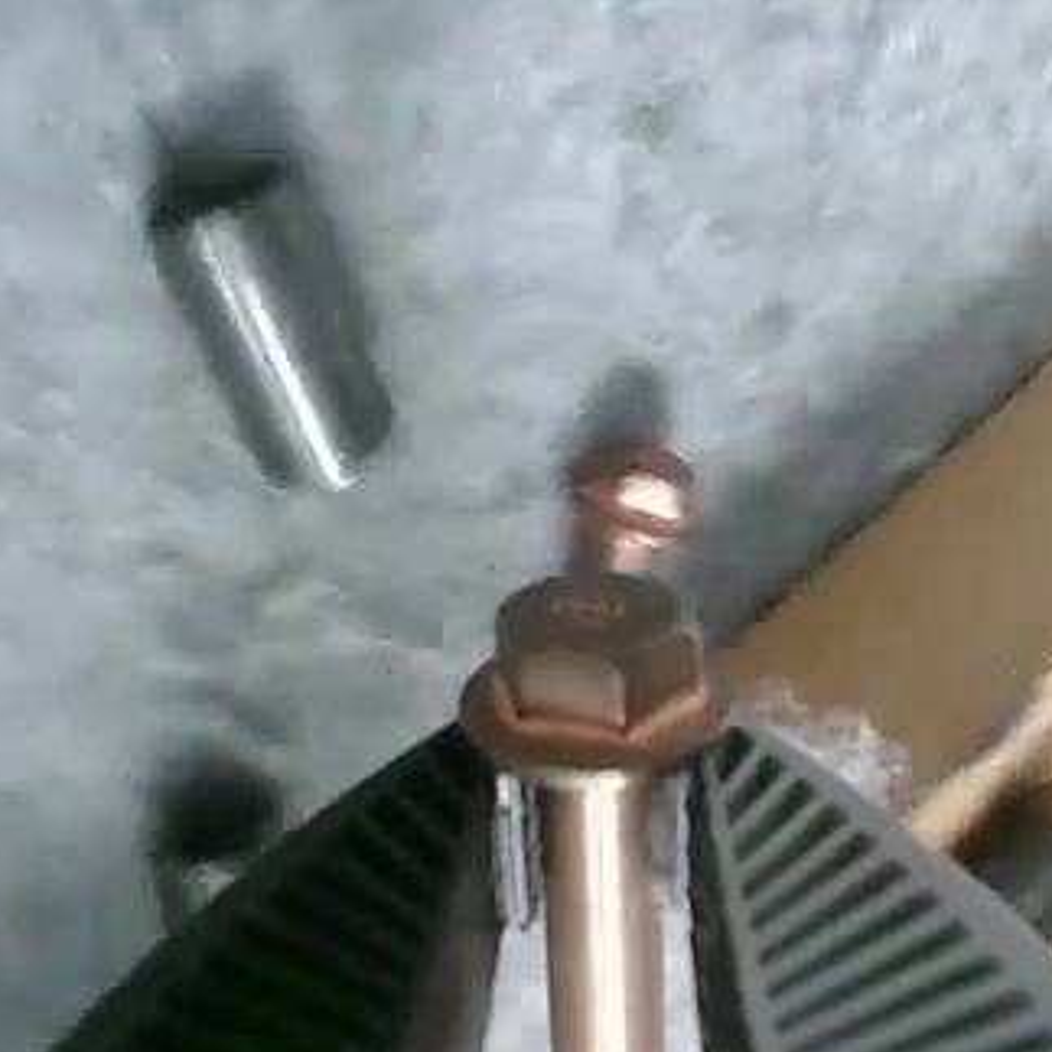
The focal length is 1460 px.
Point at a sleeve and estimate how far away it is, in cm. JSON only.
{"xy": [268, 324], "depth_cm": 16.3}
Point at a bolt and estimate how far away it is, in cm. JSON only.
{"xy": [594, 701], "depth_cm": 10.7}
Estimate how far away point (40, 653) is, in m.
0.175
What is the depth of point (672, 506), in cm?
20.9
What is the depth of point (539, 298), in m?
0.201
